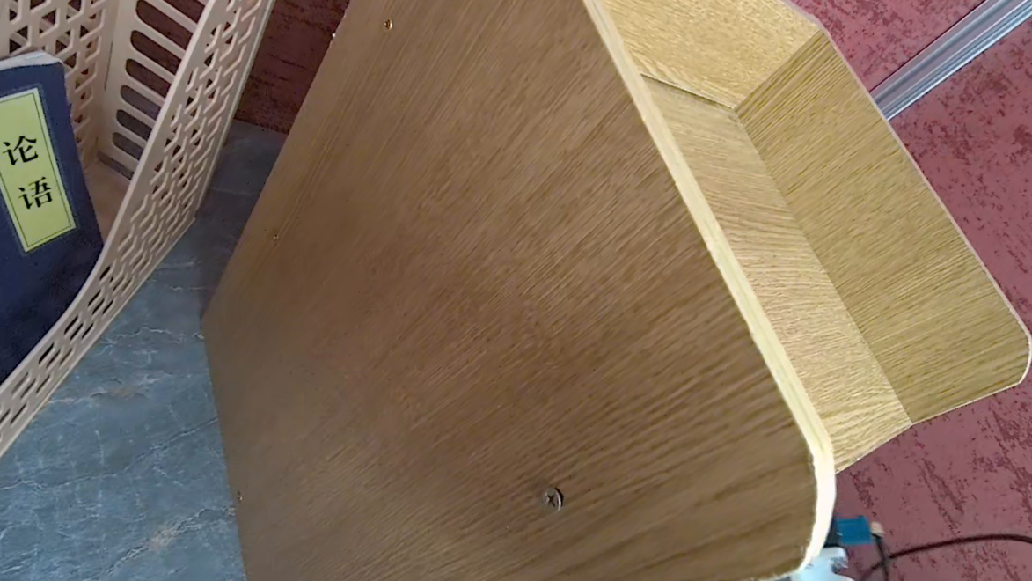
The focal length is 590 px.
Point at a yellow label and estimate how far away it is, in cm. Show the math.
Location: (7, 117)
Edges: (4, 97), (48, 241)
Apparent size = √((48 - 4)² + (241 - 97)²) = 151 px
Physical size ≈ 8.5 cm
Depth = focal length · physical size / apparent size = 590 · 8.5 / 151 = 33.2 cm
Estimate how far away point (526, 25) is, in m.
0.192
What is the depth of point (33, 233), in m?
0.347
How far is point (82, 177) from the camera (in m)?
0.357
